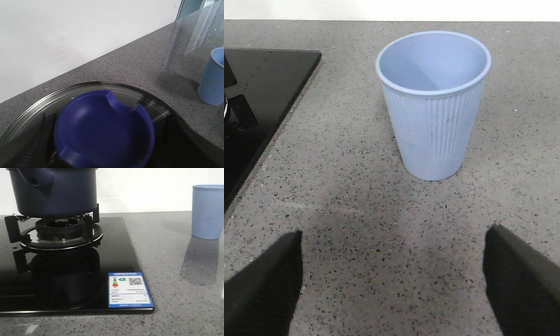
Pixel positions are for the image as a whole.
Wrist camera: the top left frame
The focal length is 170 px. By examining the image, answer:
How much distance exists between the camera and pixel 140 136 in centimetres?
10.9

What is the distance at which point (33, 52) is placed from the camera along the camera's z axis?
0.34m

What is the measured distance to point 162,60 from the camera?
1.583 feet

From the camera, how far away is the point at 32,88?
37.7 cm

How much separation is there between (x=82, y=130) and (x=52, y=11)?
0.28 meters

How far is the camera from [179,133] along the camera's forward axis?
93 mm

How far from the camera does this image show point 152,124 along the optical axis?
0.366ft

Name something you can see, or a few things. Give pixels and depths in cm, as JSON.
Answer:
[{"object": "blue knob", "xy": [105, 129], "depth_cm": 11.5}]

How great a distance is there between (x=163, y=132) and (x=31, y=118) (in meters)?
0.12

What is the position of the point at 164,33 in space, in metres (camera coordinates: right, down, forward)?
(0.178, -0.146, 0.584)

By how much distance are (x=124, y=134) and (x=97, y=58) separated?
37.2 centimetres

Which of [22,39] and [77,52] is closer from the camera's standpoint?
[22,39]

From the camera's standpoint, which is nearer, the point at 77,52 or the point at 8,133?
the point at 8,133

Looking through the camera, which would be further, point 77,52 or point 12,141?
point 77,52

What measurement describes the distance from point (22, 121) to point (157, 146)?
0.397 ft

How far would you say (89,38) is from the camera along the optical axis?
0.41 metres

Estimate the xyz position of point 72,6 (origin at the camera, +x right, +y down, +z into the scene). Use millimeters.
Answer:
(-78, -140, 343)

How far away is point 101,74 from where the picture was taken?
42.5cm
